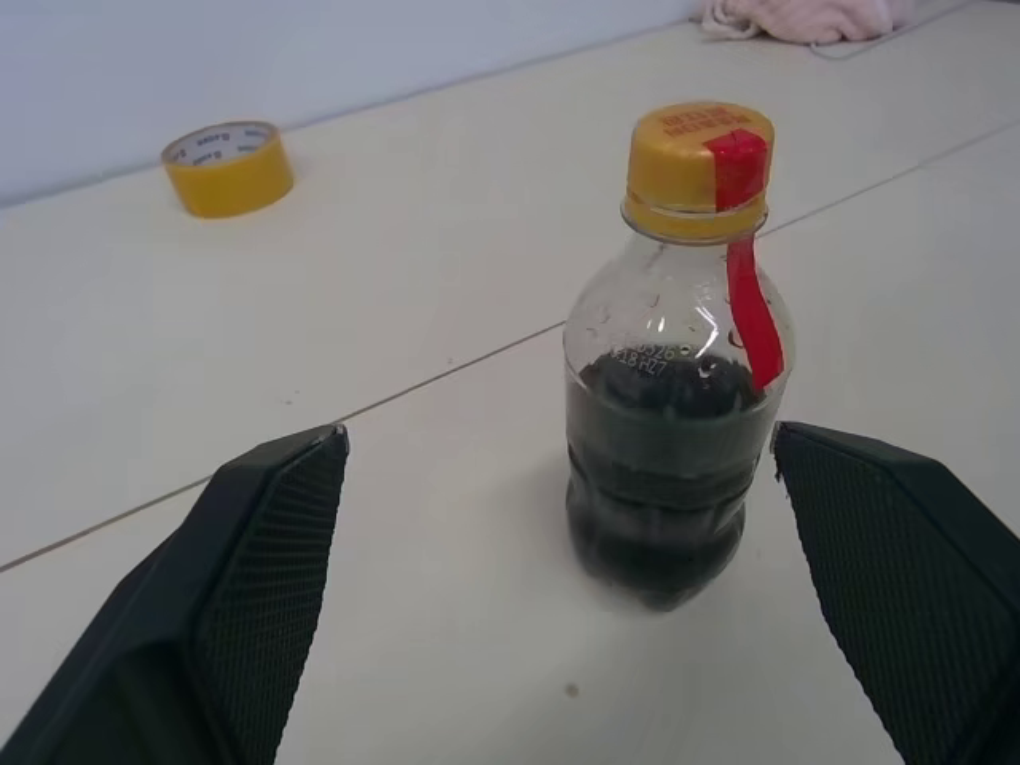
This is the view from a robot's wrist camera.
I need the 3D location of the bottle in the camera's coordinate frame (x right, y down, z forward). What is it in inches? (1.5, -0.5, 5.9)
